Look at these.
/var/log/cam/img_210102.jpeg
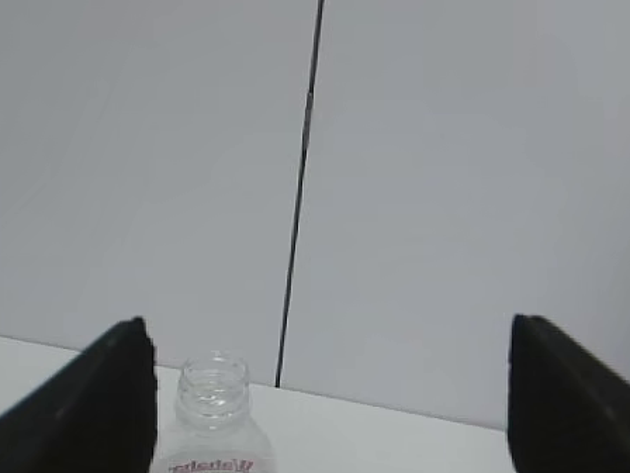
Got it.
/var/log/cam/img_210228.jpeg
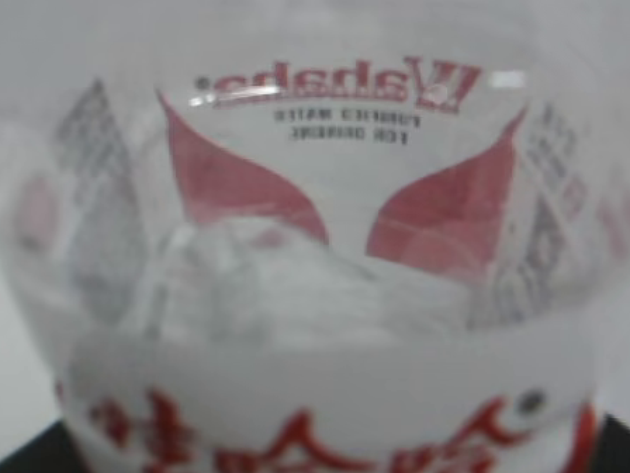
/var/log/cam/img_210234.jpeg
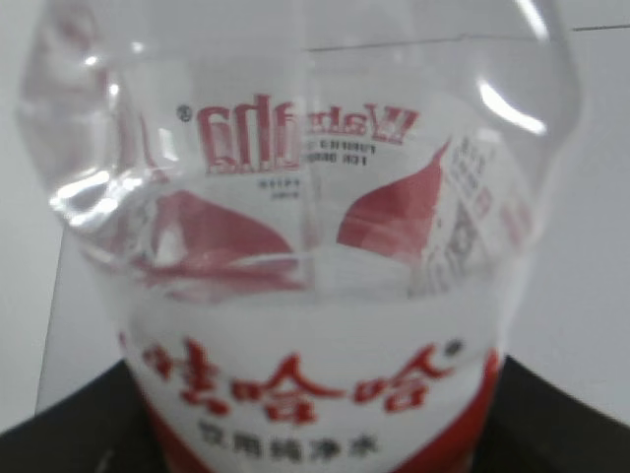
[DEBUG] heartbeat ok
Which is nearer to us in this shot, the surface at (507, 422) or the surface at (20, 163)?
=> The surface at (507, 422).
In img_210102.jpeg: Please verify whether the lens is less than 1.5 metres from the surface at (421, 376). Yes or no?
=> Yes.
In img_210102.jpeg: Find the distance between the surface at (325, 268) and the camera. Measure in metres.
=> 0.560 metres.
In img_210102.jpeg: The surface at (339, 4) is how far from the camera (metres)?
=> 0.467 metres.
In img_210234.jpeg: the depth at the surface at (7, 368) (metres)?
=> 0.319 metres.
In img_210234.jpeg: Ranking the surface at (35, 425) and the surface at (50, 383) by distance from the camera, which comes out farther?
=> The surface at (50, 383).
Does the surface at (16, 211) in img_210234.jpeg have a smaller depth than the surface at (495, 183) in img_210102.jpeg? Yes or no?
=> Yes.
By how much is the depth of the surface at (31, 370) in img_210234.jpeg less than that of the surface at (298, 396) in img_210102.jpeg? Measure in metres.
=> 0.281 metres.
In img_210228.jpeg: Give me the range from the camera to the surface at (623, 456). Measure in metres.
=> 0.077 metres.
